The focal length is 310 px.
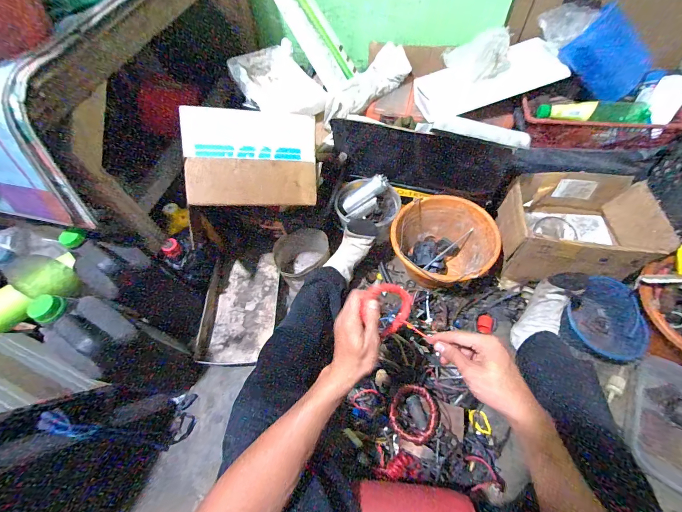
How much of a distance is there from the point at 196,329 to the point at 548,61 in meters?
1.095

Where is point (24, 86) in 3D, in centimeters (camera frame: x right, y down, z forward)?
(-43.9, -23.5, 42.8)

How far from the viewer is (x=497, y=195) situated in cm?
80.2

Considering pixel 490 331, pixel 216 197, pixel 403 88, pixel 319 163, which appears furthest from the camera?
pixel 403 88

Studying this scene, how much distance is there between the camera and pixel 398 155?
0.822 metres

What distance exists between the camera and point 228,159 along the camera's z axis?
629 mm

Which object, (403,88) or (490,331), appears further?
(403,88)

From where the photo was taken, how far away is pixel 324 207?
844 mm

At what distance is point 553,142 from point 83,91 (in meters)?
1.025

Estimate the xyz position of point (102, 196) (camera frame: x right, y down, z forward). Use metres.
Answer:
(-0.493, -0.124, 0.639)

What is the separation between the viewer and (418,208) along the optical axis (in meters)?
0.816

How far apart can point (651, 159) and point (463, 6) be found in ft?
1.945

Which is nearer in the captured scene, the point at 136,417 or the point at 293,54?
the point at 136,417

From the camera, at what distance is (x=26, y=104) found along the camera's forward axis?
0.436 m

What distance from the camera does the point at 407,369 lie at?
0.688 metres

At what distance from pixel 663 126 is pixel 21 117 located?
1191mm

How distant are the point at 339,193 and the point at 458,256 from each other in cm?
38.8

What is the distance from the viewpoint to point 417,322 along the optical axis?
736 mm

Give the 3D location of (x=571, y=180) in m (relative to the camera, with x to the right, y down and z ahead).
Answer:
(0.587, -0.193, 0.783)

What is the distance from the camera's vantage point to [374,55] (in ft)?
3.049

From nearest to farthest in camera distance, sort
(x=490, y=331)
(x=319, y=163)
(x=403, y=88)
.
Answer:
(x=319, y=163), (x=490, y=331), (x=403, y=88)

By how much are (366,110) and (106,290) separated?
0.784 meters

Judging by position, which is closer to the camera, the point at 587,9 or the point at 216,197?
the point at 216,197
